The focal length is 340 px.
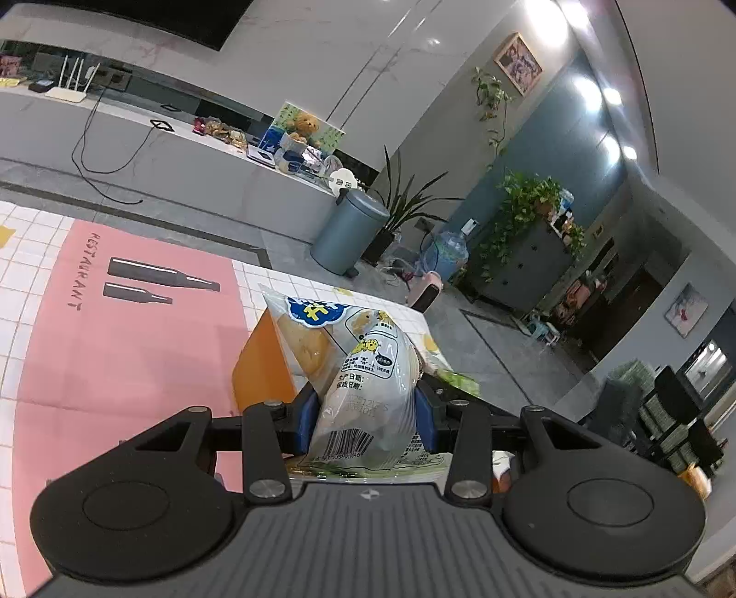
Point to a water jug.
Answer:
(449,251)

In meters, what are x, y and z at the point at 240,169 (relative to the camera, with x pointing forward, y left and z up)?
(1.280, 0.545, 0.574)

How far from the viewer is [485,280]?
2626 millimetres

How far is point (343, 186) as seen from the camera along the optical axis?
1618 millimetres

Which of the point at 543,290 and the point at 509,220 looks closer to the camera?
the point at 509,220

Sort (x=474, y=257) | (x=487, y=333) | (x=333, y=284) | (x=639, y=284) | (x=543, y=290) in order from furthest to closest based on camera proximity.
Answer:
(x=639, y=284) → (x=543, y=290) → (x=474, y=257) → (x=487, y=333) → (x=333, y=284)

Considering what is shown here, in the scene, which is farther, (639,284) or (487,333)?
(639,284)

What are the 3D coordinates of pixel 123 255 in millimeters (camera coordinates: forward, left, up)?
(372, 334, 69)

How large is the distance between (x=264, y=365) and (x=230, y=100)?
4.869 feet

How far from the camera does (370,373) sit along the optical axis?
0.125 metres

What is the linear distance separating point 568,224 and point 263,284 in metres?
3.170

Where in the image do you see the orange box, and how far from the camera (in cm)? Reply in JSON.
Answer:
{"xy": [258, 364], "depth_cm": 30.9}

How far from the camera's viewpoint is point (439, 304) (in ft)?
7.291

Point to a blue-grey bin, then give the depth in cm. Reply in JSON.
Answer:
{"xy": [350, 230], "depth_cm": 154.2}

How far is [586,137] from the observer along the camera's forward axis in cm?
229.3

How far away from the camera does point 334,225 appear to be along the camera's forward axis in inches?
61.72

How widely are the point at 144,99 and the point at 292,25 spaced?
0.731m

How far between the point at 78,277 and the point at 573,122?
3.066 metres

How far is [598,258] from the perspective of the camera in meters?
3.951

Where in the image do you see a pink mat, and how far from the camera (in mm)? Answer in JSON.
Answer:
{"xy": [115, 331], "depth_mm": 292}

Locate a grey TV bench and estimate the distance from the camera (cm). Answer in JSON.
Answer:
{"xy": [193, 175], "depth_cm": 119.8}

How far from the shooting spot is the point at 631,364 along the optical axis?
187.0cm
